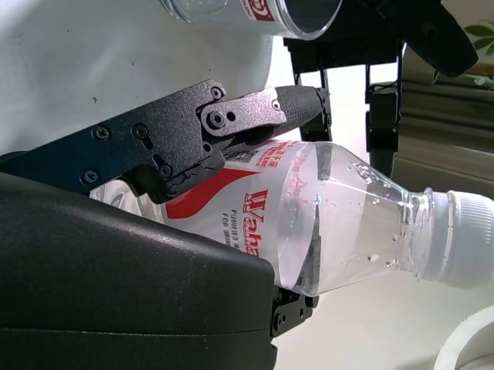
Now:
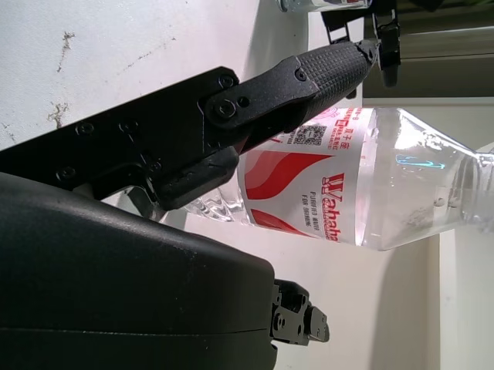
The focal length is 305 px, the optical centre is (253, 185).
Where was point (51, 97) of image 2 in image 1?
out of view
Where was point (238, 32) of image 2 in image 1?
out of view
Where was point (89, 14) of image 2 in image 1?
out of view
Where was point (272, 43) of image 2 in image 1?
[134, 42]
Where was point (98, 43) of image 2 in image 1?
out of view
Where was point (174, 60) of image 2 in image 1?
out of view
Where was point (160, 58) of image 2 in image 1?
out of view
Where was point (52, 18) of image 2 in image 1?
out of view
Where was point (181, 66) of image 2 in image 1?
out of view
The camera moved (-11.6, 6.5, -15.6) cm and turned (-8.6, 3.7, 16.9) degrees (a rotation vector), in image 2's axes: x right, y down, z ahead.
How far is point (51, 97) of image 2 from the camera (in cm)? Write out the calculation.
Same point in image 1: out of view, so can't triangulate
Depth ≈ 11.8 cm
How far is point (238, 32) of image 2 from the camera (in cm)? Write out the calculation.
Same point in image 1: out of view, so can't triangulate
Depth ≈ 24.0 cm
